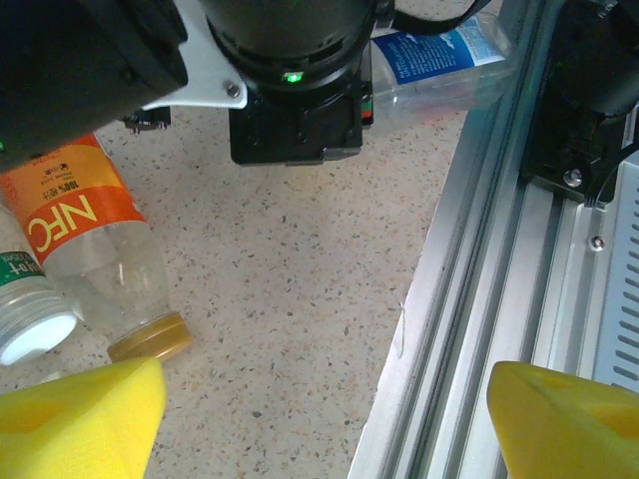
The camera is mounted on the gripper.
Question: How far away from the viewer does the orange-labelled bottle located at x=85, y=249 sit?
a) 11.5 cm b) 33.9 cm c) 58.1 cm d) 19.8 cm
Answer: d

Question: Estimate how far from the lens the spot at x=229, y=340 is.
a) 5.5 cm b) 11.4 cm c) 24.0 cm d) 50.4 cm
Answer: c

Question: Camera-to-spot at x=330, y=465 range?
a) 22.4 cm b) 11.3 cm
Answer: a

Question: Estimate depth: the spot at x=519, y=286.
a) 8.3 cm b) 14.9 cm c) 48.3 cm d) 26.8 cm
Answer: d

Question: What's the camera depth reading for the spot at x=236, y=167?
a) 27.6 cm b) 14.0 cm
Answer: a

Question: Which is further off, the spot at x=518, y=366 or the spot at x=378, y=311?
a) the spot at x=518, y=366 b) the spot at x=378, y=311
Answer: b

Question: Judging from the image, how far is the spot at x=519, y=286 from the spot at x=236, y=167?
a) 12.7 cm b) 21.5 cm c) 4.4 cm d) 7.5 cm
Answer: b

